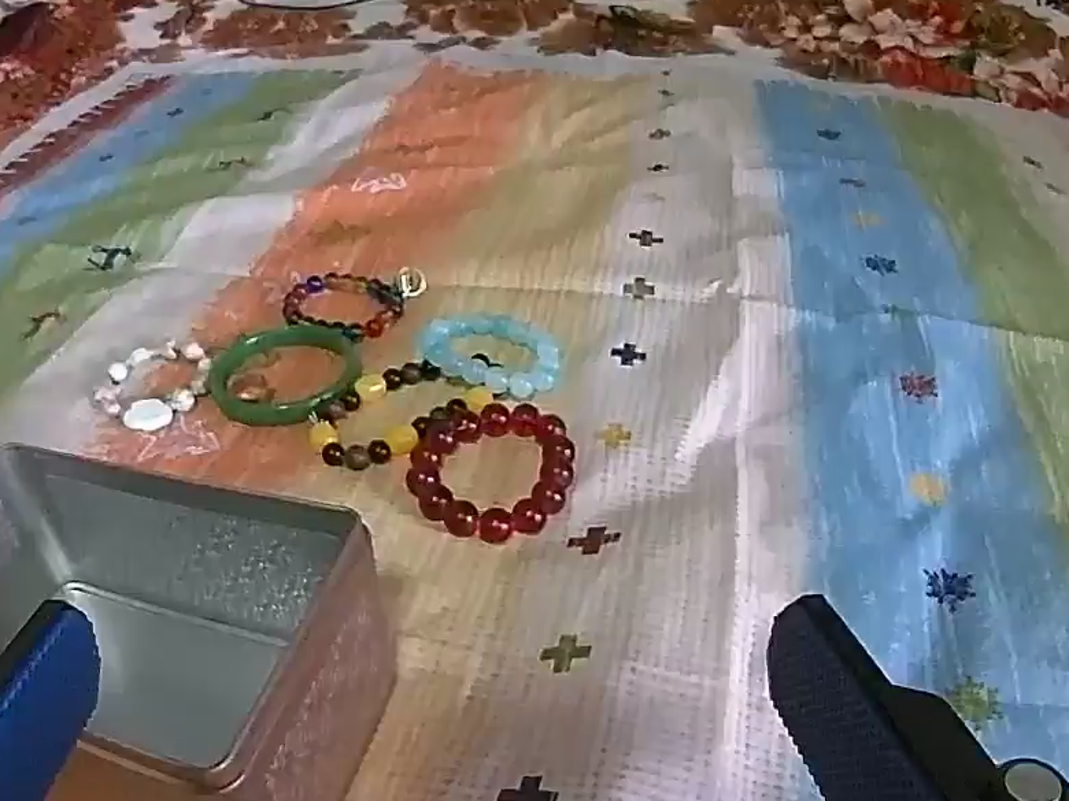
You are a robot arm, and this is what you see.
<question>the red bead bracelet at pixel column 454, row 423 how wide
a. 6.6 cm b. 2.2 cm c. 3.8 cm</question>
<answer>a</answer>
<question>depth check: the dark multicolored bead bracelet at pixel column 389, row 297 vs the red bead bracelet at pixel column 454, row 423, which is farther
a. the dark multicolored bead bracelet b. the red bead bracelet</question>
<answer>a</answer>
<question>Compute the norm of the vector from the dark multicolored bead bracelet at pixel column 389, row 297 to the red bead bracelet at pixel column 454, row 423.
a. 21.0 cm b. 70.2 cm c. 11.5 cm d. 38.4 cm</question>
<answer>c</answer>
